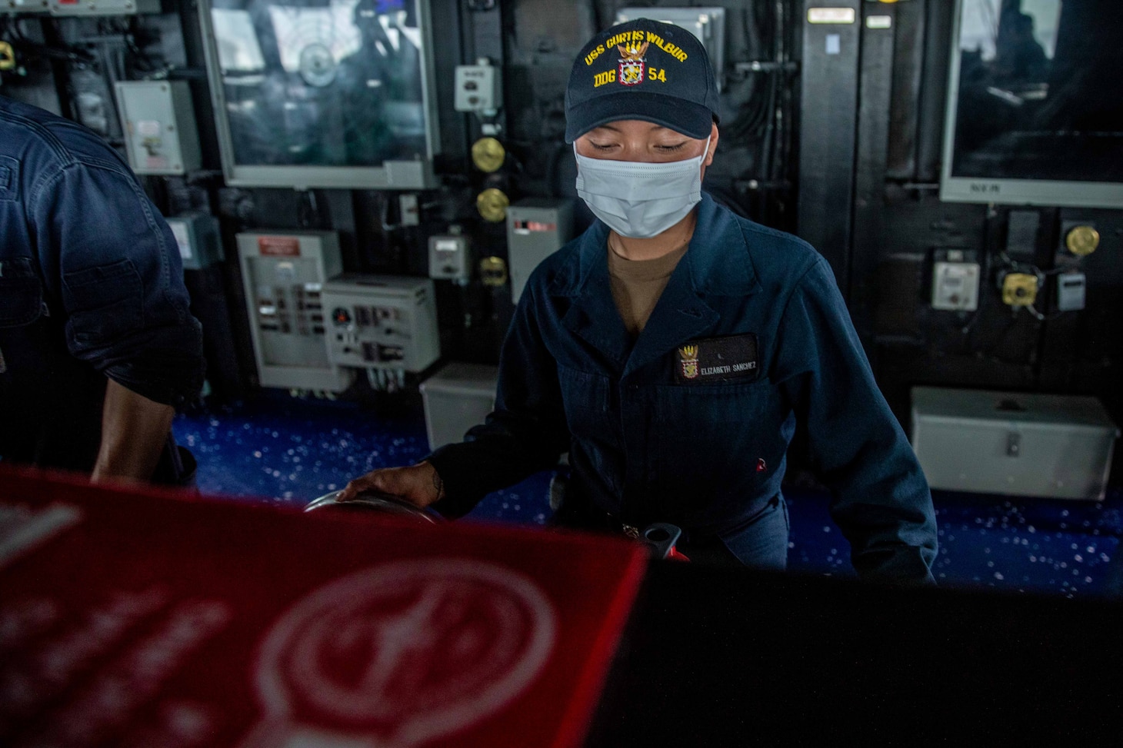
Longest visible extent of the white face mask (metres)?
0.18 metres
